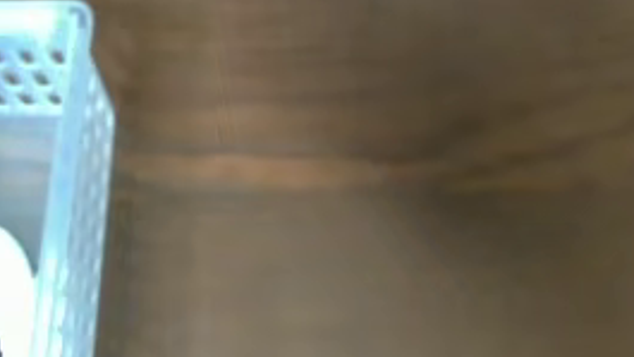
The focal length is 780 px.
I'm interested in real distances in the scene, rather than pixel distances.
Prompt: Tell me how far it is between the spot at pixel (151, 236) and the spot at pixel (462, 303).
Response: 146mm

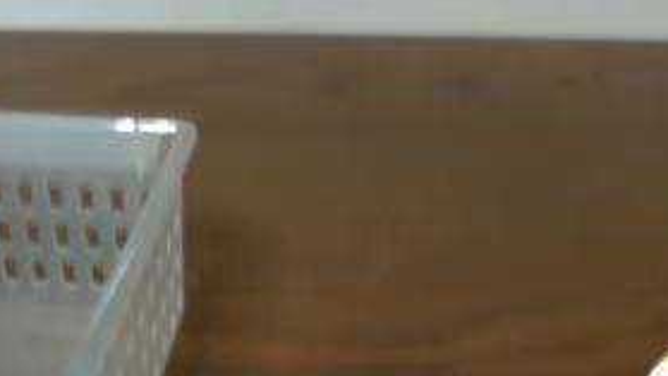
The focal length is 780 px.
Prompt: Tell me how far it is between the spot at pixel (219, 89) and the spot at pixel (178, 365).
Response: 249mm

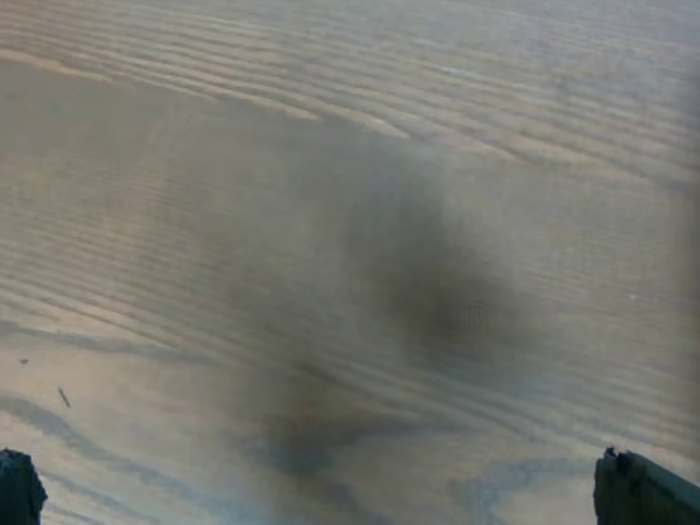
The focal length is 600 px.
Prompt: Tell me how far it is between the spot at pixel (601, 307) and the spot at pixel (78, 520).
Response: 308mm

